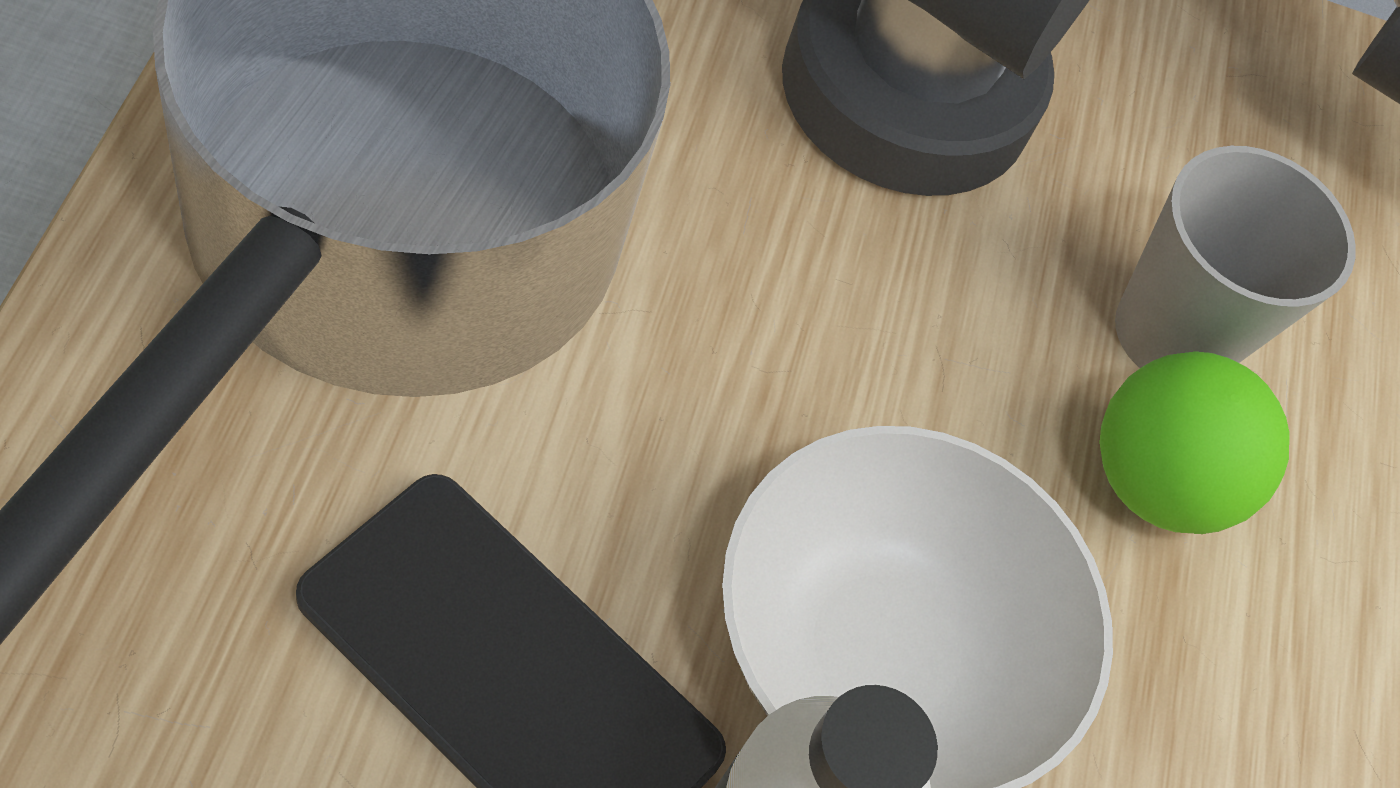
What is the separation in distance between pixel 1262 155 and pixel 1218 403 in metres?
0.109

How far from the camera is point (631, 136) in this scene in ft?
2.052

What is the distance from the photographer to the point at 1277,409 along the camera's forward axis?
0.598 metres

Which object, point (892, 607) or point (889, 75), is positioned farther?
point (889, 75)

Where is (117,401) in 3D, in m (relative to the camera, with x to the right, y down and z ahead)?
(-0.159, 0.002, 0.460)

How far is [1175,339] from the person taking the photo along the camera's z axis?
0.642 m

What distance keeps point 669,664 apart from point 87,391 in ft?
0.726

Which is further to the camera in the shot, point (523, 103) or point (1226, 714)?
point (523, 103)

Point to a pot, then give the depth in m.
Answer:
[380,167], 0.645 m

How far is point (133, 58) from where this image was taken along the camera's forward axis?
4.638 feet

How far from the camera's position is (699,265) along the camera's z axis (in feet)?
2.150

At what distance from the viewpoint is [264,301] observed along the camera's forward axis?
0.502 meters

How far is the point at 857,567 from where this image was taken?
598 mm

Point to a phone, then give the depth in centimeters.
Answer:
(499, 654), 55.3 centimeters

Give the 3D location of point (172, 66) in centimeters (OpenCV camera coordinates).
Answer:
(-17.7, -11.0, 56.6)

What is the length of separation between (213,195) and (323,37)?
14.7cm

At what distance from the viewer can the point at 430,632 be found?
1.812ft

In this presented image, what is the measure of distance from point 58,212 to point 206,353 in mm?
171

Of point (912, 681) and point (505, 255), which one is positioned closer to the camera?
point (505, 255)
